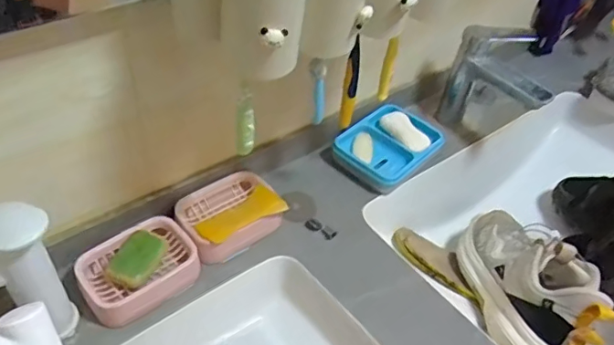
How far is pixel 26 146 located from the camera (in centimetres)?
52.0

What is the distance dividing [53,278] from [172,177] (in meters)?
0.190

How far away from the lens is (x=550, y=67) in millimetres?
1052

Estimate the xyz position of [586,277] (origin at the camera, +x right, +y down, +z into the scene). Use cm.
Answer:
(35.6, 13.3, 66.3)

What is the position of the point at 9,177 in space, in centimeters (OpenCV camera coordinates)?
(-29.9, 0.5, 52.3)

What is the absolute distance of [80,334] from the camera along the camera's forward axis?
1.818 feet

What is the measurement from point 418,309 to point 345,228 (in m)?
0.142

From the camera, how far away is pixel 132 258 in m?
0.597

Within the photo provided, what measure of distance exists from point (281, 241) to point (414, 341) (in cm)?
20.0

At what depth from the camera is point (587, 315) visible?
57.6cm

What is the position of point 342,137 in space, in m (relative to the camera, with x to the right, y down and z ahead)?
(0.053, -0.053, 0.787)

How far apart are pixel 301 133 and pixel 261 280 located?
21.3 cm

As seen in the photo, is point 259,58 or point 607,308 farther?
point 607,308

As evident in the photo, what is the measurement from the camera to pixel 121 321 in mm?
572

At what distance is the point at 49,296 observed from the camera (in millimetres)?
506

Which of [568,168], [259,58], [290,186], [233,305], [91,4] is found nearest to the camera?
[259,58]

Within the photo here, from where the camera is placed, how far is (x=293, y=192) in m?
0.720

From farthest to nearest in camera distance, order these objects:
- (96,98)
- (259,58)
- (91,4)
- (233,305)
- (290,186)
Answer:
1. (91,4)
2. (290,186)
3. (233,305)
4. (96,98)
5. (259,58)

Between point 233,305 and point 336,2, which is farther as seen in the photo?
point 233,305

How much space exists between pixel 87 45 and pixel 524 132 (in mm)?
841

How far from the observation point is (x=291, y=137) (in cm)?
73.0

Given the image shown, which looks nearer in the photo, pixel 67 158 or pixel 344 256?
pixel 67 158

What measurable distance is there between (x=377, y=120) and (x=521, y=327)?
35.8 centimetres
